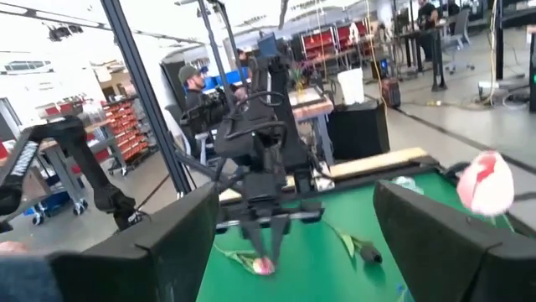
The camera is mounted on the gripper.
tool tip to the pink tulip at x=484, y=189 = 6 in
